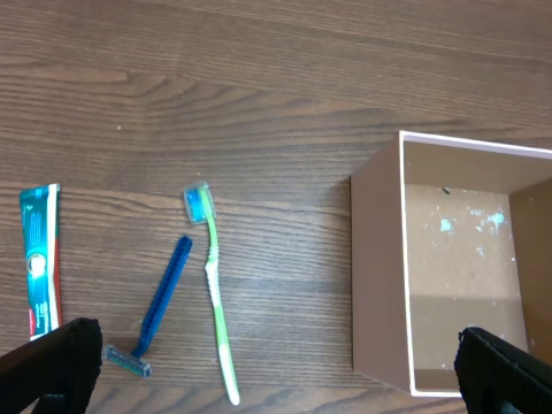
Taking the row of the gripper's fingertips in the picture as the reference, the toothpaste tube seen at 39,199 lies above it.
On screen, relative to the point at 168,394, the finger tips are higher.
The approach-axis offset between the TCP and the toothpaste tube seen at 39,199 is 21 centimetres.
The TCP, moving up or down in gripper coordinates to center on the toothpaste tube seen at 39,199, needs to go 6 centimetres down.
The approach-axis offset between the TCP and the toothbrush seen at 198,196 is 23 centimetres.
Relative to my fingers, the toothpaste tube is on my left.
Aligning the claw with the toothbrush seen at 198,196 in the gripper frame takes 7 centimetres to the left and 6 centimetres down.
